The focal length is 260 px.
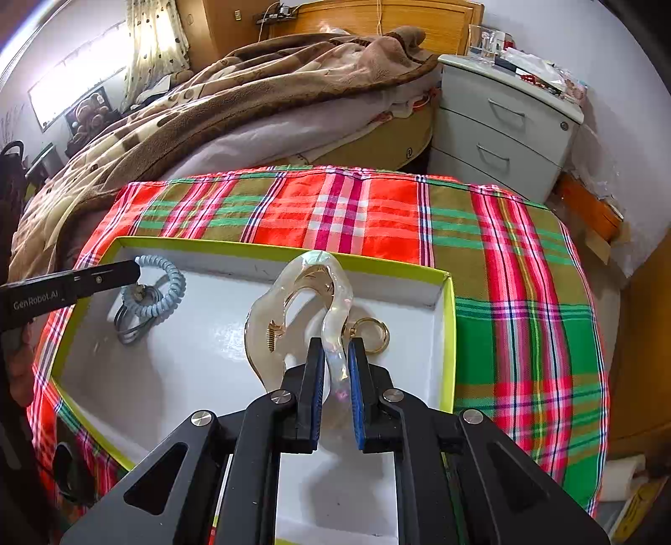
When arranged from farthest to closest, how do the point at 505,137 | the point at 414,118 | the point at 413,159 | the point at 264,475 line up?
the point at 413,159, the point at 414,118, the point at 505,137, the point at 264,475

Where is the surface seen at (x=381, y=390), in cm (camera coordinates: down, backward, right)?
(3.5, -7.8, 1.6)

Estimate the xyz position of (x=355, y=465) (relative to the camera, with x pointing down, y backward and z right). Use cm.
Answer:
(9.4, -10.7, 1.1)

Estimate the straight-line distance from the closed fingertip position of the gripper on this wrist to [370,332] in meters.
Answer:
0.03

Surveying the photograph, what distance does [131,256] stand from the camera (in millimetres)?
188

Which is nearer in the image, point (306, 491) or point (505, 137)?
point (306, 491)

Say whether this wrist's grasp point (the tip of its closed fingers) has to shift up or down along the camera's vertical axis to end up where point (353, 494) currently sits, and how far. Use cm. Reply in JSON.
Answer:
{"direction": "down", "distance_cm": 7.1}

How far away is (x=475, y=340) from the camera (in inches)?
5.49

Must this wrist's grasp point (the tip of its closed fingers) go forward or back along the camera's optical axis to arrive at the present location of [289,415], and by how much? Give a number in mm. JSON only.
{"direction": "back", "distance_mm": 59}

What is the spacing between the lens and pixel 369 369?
89 millimetres

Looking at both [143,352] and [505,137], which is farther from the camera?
[505,137]

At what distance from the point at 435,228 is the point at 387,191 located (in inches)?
2.09

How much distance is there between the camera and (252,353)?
0.11m

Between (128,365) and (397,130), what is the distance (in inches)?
28.19

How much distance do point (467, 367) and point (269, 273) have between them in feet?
0.45

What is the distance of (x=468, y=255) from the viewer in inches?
6.71

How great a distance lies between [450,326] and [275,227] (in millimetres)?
142

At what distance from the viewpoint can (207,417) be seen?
0.200 feet

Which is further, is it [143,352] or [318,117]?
[318,117]

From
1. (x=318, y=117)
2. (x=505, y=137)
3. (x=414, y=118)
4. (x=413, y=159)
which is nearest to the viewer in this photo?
(x=318, y=117)

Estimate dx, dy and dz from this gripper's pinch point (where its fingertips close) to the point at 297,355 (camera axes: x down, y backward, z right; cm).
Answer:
(0.6, -1.3, -2.1)

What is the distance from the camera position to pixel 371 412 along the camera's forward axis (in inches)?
2.72

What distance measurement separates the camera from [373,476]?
10.3 cm

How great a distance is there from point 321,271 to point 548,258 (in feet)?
0.63

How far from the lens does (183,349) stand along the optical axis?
0.15 metres

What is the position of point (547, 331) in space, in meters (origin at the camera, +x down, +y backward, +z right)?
(0.035, -0.132, 0.148)

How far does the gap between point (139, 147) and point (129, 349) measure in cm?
41.2
